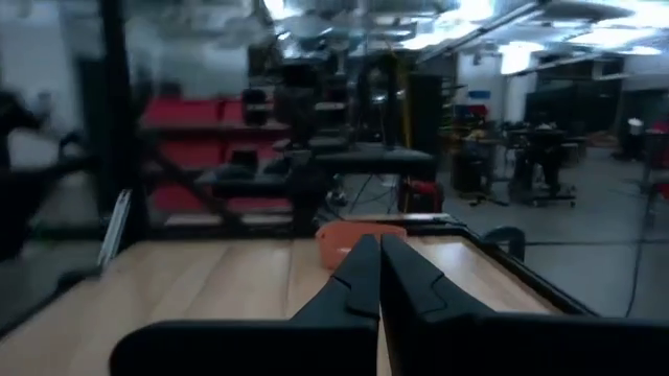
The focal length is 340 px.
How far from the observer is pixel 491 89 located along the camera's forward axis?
15.084ft

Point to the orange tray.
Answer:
[337,243]

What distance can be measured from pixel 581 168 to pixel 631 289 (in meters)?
2.833

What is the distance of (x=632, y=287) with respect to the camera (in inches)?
91.86

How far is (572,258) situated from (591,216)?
1453mm

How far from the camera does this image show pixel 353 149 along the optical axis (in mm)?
1211

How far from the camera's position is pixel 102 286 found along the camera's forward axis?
20.80 inches

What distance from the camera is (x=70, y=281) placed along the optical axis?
1.790ft

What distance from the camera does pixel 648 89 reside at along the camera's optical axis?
4301 millimetres

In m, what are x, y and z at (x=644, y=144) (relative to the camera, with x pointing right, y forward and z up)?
(3.959, 4.347, 0.575)

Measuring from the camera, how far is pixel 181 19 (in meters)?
3.753

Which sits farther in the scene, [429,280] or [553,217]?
[553,217]

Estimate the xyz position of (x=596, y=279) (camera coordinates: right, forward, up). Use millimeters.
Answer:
(1886, 2454, -656)

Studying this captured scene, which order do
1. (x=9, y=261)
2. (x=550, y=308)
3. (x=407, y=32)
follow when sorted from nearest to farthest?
(x=550, y=308) < (x=9, y=261) < (x=407, y=32)

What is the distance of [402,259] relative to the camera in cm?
8.4

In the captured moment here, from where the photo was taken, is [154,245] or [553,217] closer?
[154,245]

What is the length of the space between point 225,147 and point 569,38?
4.690m

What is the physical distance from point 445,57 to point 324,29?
1.641m
